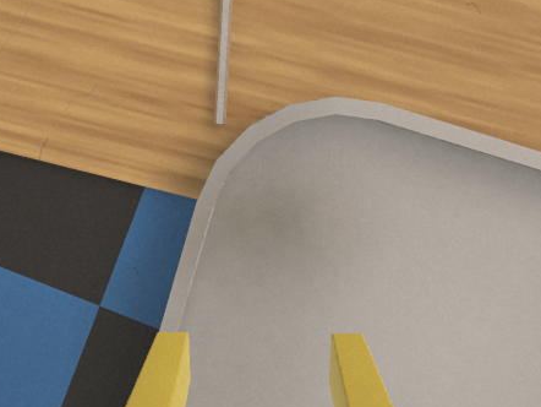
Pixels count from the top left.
Query: What's the depth of the spot at (278,49) in this frame? Tell me briefly.
Result: Depth: 15.5 centimetres.
Query: How far does the camera sit from the spot at (531,107)? Tell me briefly.
Result: Looks like 15.8 centimetres.
Query: Please determine how far apart the spot at (102,121) and the hex key @ (224,43) are. Answer in a sentence.
Result: The distance is about 4.0 centimetres.
